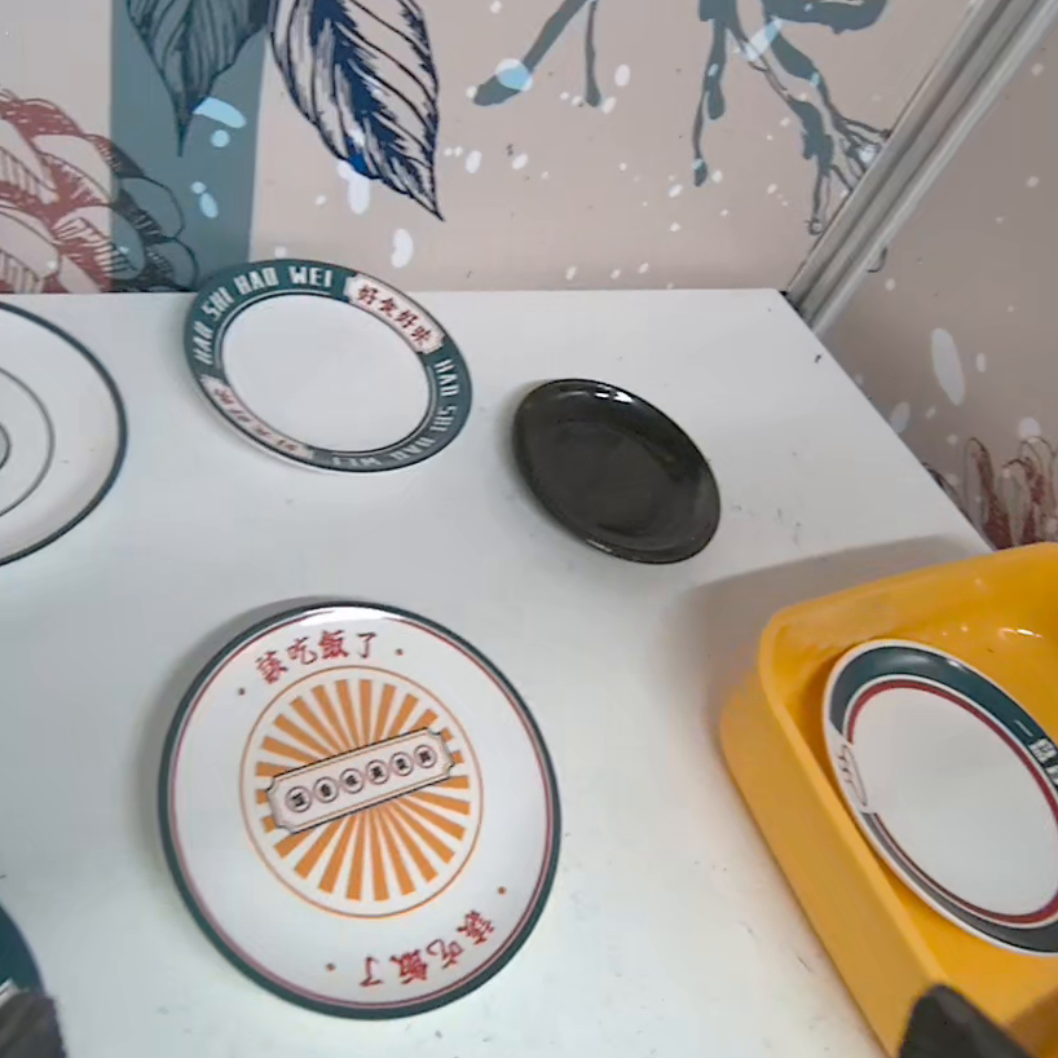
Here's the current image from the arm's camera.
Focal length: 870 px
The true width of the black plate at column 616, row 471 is 5.8 in.
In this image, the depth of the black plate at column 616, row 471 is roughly 23.4 in.
